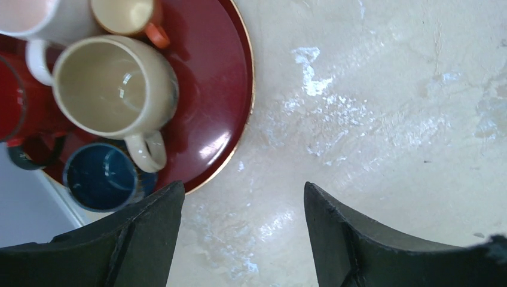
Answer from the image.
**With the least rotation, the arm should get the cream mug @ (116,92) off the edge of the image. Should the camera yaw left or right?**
right

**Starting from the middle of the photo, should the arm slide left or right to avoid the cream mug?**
right

